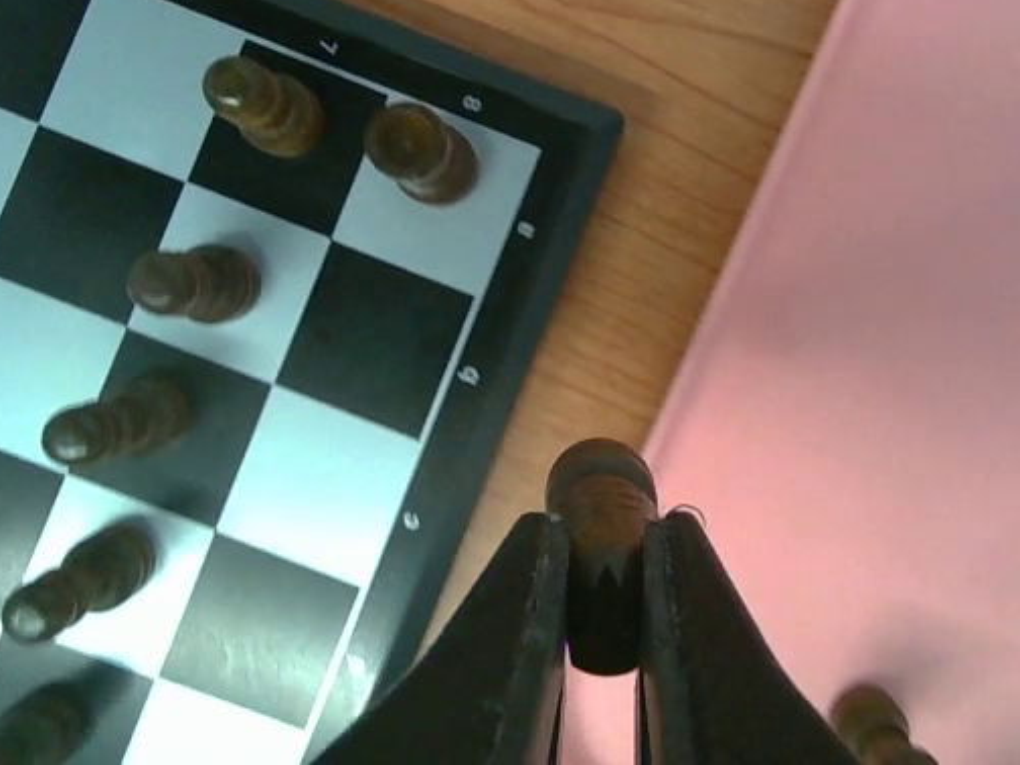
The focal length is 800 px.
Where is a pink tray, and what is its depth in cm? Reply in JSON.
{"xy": [954, 426], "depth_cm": 18.0}
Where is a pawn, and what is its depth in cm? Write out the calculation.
Location: (207, 284)
Endpoints: (194, 249), (194, 318)
Span in pixels = 318 − 249 = 69 px
True span ≈ 1.2 cm
Depth = focal length × true span / span in pixels = 800 × 1.2 / 69 = 13.9 cm
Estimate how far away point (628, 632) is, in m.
0.09
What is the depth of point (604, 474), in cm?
10.7
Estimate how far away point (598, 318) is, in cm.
17.9
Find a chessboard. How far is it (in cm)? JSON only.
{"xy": [298, 513], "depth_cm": 15.9}
